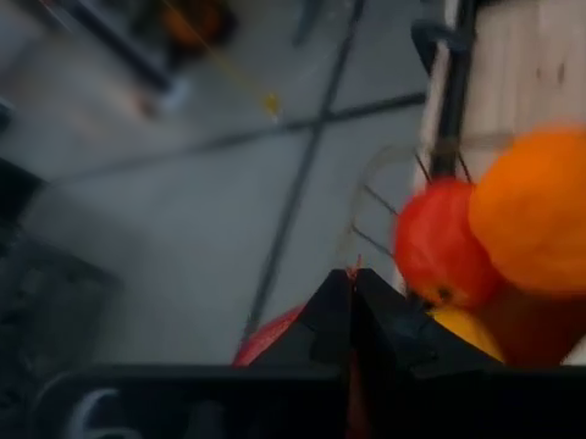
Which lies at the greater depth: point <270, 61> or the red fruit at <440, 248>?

point <270, 61>

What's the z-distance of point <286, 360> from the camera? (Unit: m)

0.06m

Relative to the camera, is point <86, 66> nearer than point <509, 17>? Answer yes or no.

no

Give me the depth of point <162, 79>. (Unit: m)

3.23m

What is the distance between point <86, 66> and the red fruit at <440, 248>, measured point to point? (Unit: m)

4.80m

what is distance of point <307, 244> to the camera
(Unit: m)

1.60m

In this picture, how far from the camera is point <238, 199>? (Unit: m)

2.05m

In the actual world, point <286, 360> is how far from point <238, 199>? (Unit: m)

2.01m

